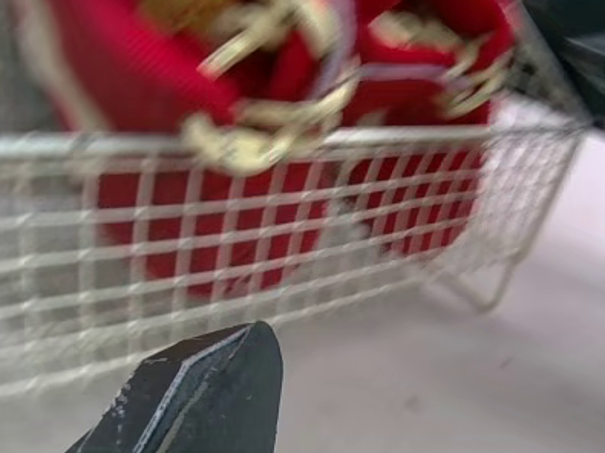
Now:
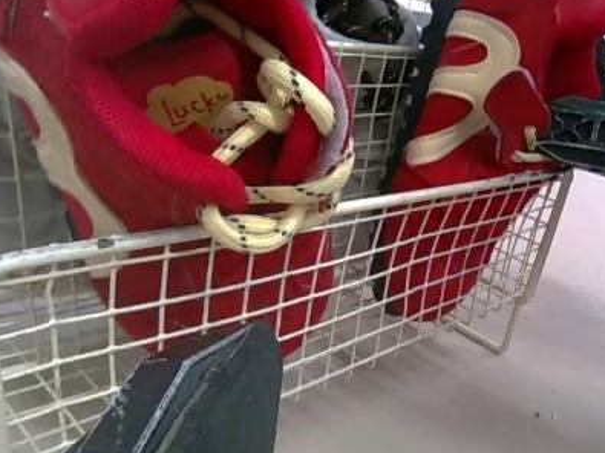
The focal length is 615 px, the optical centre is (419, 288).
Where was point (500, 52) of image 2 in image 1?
moved
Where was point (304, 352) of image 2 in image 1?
[287, 283]
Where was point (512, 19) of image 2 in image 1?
moved
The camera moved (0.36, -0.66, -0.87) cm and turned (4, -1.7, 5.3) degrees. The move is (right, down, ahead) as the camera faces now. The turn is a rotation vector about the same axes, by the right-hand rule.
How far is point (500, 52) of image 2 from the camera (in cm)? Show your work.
Same point in image 1: it moved, so can't triangulate
Depth by eye ≈ 24.5 cm
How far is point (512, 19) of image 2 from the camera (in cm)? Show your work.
Same point in image 1: it moved, so can't triangulate
Depth by eye ≈ 24.1 cm
